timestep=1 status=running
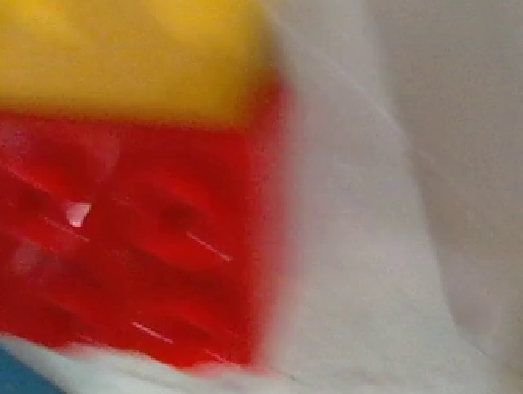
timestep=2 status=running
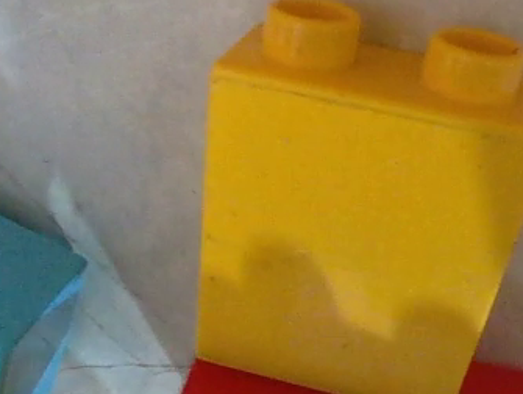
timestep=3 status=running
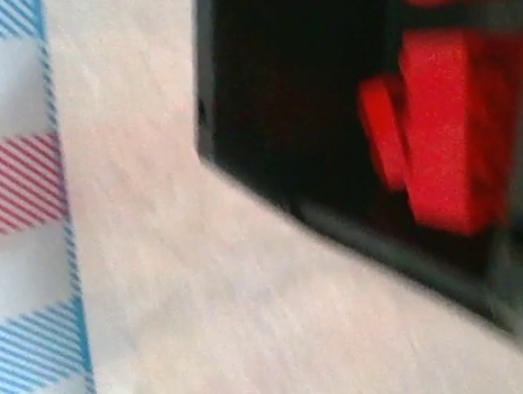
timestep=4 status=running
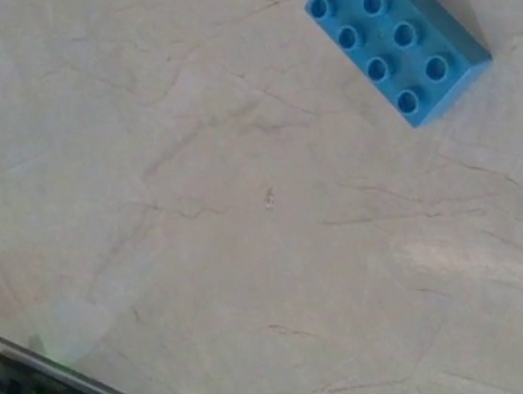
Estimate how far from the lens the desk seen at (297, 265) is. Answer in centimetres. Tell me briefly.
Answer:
Roughly 30.1 centimeters from the viewpoint.
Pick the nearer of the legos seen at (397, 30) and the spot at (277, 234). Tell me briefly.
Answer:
The legos seen at (397, 30), I think.
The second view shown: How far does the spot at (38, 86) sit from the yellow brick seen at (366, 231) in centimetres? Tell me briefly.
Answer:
~4.8 centimeters
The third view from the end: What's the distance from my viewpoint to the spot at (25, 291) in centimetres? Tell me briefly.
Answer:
8.1 centimeters, roughly.
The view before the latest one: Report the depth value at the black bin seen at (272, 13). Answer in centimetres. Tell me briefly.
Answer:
About 19.4 centimeters from the camera.
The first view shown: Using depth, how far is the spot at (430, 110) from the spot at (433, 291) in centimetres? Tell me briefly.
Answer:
Looks like 2.8 centimeters.
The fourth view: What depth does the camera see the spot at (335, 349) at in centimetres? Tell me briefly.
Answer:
30.1 centimeters.
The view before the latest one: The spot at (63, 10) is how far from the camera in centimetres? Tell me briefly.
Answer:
46.9 centimeters.
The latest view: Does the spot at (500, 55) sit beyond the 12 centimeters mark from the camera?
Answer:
yes
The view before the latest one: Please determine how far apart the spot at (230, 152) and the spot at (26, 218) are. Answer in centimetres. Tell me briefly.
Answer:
Around 45.3 centimeters.
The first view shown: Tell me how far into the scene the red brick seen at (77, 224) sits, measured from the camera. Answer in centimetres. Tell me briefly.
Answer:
Depth: 7.2 centimeters.
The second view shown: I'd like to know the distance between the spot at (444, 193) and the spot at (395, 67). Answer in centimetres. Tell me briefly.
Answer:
They're about 1.4 centimeters apart.
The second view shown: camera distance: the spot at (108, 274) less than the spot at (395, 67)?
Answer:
no
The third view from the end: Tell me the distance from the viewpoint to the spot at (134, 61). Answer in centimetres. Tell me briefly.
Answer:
The spot at (134, 61) sits about 7.6 centimeters away.
